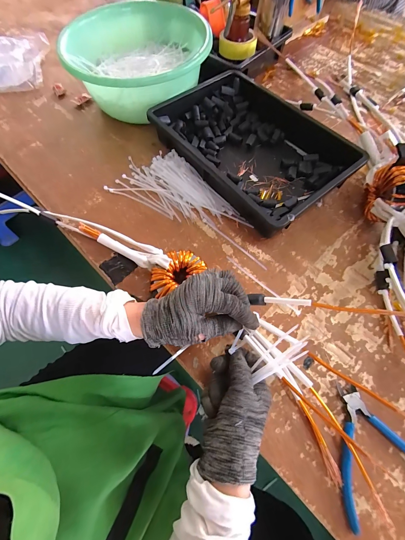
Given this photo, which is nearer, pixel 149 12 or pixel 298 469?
pixel 298 469

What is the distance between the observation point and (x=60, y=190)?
1.551ft

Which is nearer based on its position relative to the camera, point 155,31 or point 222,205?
point 222,205

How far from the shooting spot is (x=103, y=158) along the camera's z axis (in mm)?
513

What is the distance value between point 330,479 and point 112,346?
42.4 centimetres

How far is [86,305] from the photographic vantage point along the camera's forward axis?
0.30m

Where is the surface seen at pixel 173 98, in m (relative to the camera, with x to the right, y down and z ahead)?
(-0.061, -0.362, 0.507)

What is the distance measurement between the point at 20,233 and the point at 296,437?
149.0 cm

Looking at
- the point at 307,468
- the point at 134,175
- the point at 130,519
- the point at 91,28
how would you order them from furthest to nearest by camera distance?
the point at 91,28 > the point at 134,175 > the point at 130,519 > the point at 307,468

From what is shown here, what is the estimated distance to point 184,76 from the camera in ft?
1.52

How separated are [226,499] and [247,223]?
373 mm

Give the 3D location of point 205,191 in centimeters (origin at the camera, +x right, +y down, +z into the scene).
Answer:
(0.5, -14.9, 45.5)

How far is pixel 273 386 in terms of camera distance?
32.9 centimetres

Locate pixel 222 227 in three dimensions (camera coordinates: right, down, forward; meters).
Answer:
(0.037, -0.078, 0.441)

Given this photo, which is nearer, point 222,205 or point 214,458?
point 214,458

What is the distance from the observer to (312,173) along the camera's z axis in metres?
0.47

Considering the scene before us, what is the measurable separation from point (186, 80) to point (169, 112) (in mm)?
67

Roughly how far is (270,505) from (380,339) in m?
0.41

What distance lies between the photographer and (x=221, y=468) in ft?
0.74

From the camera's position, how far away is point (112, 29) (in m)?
0.56

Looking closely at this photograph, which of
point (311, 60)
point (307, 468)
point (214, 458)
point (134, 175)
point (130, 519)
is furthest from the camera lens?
point (311, 60)

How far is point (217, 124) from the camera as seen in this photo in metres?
0.54

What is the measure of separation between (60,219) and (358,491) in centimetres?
58.0
